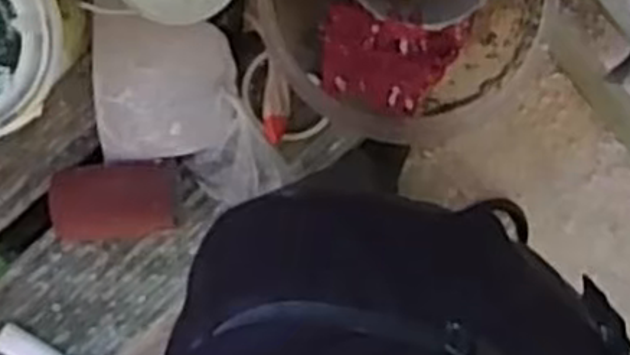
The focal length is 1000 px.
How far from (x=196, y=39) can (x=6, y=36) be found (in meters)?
0.164

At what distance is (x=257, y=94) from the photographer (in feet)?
3.120

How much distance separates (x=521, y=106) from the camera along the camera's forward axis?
148.5 cm

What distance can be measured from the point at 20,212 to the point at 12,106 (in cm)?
24.1

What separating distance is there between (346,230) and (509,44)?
1.380 ft

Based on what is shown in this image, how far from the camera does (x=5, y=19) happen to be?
30.90 inches

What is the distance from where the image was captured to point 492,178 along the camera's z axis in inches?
59.38

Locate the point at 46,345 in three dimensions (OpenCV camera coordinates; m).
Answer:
(-0.256, 0.161, 1.032)

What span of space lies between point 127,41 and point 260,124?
0.460ft

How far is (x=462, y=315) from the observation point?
20.79 inches

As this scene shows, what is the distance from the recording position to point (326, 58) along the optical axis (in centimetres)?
87.5

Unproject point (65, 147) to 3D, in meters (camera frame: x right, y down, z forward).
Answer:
(-0.236, -0.030, 1.007)

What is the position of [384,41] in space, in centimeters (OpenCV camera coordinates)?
(5.8, -11.4, 83.3)

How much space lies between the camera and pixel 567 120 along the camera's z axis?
148.5 cm

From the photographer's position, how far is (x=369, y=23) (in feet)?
2.744

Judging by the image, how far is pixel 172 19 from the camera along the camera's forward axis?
821mm

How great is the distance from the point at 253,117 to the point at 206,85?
5.3cm
